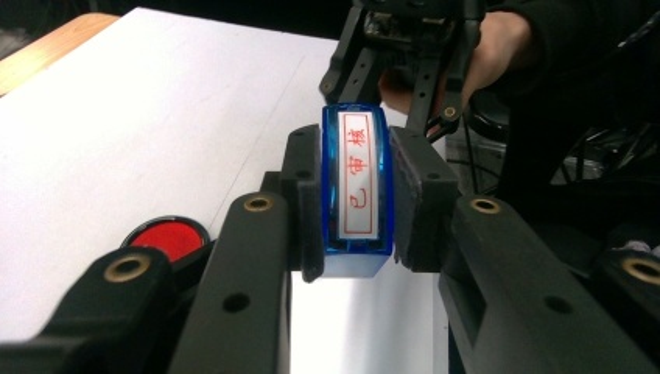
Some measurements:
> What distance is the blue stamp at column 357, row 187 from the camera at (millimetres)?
90 millimetres.
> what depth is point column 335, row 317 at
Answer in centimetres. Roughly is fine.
24 centimetres.
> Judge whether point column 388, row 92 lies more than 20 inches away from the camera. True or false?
False.
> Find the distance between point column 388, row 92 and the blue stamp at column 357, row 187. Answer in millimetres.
144 millimetres.
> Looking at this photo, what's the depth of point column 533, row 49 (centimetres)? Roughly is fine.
27 centimetres.
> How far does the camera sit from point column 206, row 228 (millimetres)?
285 millimetres.
